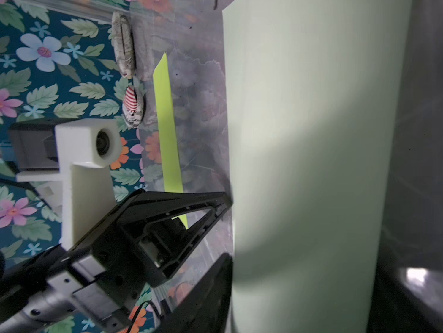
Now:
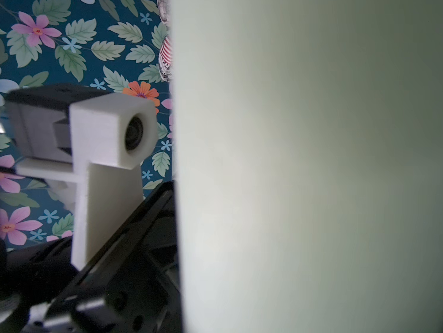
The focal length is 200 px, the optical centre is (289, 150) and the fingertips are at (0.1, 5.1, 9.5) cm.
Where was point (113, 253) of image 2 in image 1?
[94, 232]
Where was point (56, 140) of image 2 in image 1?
[46, 152]
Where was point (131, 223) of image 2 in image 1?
[108, 216]
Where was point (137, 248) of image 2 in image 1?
[113, 224]
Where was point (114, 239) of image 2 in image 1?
[94, 227]
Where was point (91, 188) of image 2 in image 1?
[74, 183]
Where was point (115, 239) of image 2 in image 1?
[95, 227]
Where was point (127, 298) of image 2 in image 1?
[108, 257]
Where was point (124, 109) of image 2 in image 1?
[94, 124]
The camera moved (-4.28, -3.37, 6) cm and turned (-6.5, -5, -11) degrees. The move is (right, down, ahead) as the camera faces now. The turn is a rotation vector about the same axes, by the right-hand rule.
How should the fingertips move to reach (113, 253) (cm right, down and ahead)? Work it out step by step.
In image 1: (94, 232)
Lens distortion: small
With the camera's turn undone = (94, 232) rotated by (6.5, 5, 11) degrees = (122, 169)
Shift in y = 169 − 253 = -84 px
Pixels from centre = 169 − 150 = 19 px
Depth = (focal length × move down − pixels from centre × move ahead) ÷ shift = (200 × (-3.37) − 19 × 6) ÷ (-84) = (-674 − 114) ÷ (-84) = -788 ÷ (-84) = 9.4 cm
Right of the camera ≈ -8.3 cm
Down from the camera ≈ 4.6 cm
From the fingertips = (right, down, depth) − fingertips = (-8.3, 4.6, 9.4) − (0.1, 5.1, 9.5) = (-8.4, -0.5, -0.1) cm
If I closed now, would that point be between the fingertips? no
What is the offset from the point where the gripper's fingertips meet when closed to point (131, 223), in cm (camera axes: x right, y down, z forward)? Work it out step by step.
In image 1: (108, 216)
Lens distortion: small
With the camera's turn undone = (108, 216) rotated by (6.5, 5, 11) degrees = (134, 158)
Shift in y = 158 − 223 = -65 px
Pixels from centre = 158 − 150 = 8 px
Depth = (focal length × move down − pixels from centre × move ahead) ÷ shift = (200 × (-3.37) − 8 × 6) ÷ (-65) = (-674 − 48) ÷ (-65) = -722 ÷ (-65) = 11.1 cm
Right of the camera ≈ -8.8 cm
Down from the camera ≈ 3.8 cm
From the fingertips = (right, down, depth) − fingertips = (-8.8, 3.8, 11.1) − (0.1, 5.1, 9.5) = (-8.9, -1.3, 1.6) cm
If I closed now, would that point be between the fingertips? no
